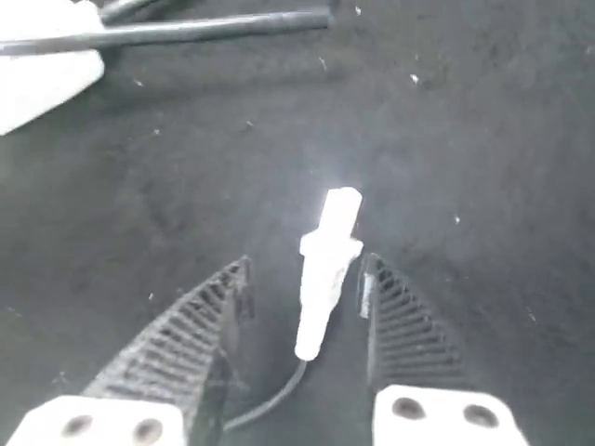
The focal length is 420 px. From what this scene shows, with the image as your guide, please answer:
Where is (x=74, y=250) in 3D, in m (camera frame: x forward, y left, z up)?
(0.150, 0.077, -0.012)

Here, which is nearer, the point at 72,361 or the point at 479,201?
the point at 479,201

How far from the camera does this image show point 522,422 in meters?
0.130

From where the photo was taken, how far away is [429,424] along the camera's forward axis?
0.236 feet

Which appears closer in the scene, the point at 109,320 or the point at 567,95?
the point at 567,95

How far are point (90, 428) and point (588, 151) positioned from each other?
14.5 cm

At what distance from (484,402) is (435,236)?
64 mm

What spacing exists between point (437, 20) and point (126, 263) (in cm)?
12.9

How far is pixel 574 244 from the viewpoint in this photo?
0.419 feet

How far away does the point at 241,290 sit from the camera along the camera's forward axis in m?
0.112

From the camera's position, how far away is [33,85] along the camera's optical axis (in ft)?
0.436

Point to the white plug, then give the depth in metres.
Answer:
[322,288], 0.134 metres

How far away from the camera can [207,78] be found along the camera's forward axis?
14.2cm

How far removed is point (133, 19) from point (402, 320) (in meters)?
0.130

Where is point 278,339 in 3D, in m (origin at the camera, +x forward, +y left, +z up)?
(0.141, 0.005, -0.041)

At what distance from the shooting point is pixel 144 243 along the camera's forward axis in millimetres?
146

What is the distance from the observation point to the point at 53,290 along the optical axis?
151mm

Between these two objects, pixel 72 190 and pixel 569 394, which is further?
pixel 72 190
